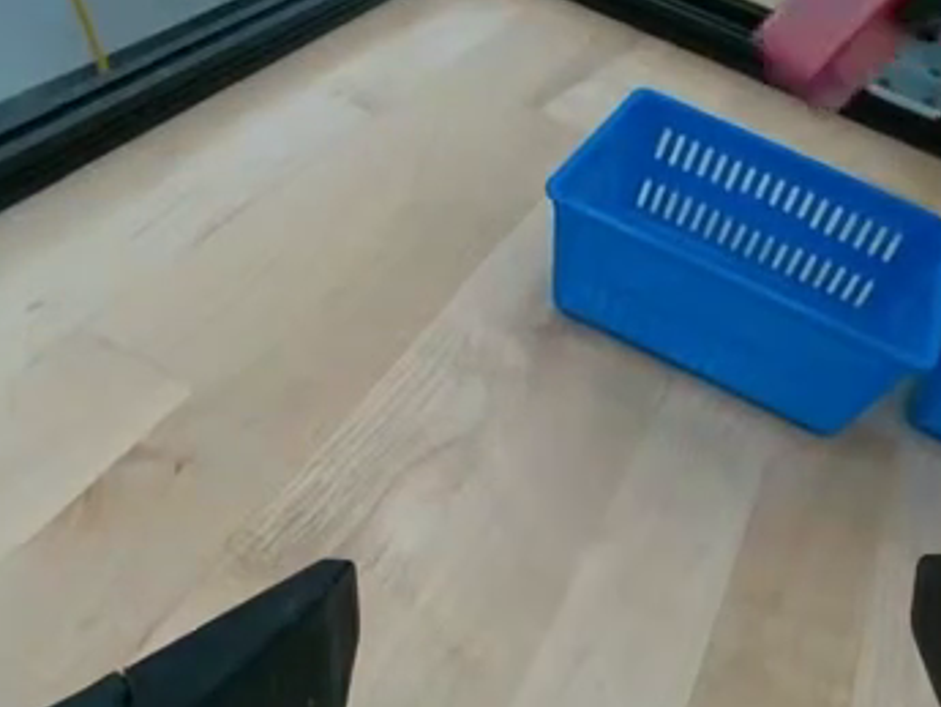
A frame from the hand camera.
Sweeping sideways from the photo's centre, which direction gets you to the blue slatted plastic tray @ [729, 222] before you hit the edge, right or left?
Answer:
right
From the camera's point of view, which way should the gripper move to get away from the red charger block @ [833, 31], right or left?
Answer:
left
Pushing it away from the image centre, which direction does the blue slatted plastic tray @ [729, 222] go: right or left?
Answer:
right
